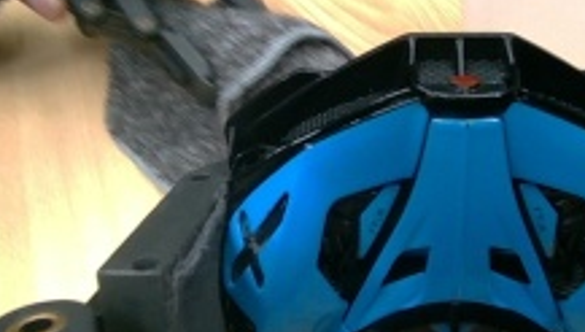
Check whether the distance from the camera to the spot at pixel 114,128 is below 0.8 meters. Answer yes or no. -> yes
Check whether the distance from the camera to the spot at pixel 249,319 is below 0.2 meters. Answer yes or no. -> yes
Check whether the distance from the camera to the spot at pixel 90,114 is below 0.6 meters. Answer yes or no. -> yes
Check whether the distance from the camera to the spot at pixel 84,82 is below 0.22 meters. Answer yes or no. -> no
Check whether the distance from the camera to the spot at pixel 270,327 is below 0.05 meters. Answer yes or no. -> no
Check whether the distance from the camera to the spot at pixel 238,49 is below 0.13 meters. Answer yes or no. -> no
